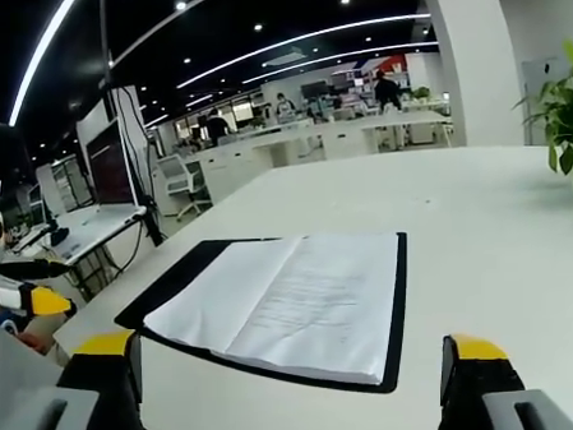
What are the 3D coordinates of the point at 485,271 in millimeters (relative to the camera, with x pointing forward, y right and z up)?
(306, 288, -79)

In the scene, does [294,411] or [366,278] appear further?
[366,278]

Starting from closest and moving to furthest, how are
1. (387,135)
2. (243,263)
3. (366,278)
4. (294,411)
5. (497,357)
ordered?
1. (497,357)
2. (294,411)
3. (366,278)
4. (243,263)
5. (387,135)

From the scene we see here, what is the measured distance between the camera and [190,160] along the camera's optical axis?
3379 millimetres

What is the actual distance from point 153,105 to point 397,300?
635.3cm

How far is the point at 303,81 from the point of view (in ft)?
19.527

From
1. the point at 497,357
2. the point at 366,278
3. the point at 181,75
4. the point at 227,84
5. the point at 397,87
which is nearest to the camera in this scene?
the point at 497,357

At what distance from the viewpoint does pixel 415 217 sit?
51.5cm

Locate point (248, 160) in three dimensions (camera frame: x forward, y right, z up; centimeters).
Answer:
(282.6, -40.8, 58.8)

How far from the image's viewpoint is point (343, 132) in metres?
2.422

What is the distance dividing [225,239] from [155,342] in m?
0.343

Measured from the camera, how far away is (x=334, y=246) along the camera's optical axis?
0.470m

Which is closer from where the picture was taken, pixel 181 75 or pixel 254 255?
pixel 254 255

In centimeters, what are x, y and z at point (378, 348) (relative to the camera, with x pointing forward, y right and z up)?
(24.3, 9.6, -13.8)

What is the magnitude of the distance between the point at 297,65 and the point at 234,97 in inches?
67.76

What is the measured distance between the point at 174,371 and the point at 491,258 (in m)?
0.487

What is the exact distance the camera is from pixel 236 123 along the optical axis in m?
5.765

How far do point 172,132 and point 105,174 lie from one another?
546.9 centimetres

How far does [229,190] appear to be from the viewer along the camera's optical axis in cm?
301.5

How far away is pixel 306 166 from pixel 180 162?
2519 mm

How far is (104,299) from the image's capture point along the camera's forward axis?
1.665ft

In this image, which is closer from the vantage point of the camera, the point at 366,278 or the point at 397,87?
the point at 366,278

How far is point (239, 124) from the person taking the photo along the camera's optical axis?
577.7cm
